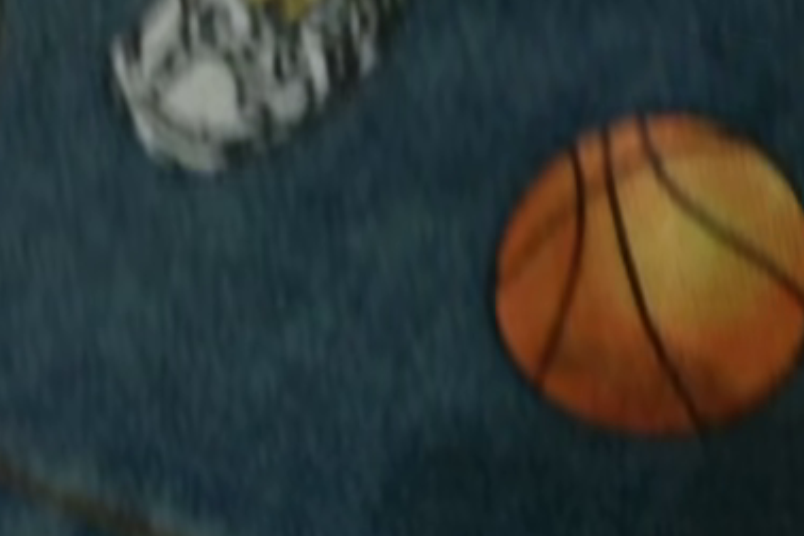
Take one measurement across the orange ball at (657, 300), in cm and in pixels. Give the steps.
Physical size ≈ 2.5 cm
Endpoints: (657, 118), (657, 432)
Size in the image = 432 - 118 = 314 px
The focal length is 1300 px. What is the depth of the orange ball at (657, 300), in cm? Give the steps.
Distance from the camera = focal length · physical size / size in the image = 1300 · 2.5 / 314 = 10.4 cm
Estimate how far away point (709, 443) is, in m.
0.108
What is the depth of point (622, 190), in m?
0.101
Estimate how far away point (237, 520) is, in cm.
11.0
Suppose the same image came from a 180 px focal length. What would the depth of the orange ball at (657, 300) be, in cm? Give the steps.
Distance from the camera = focal length · physical size / size in the image = 180 · 2.5 / 314 = 1.4 cm
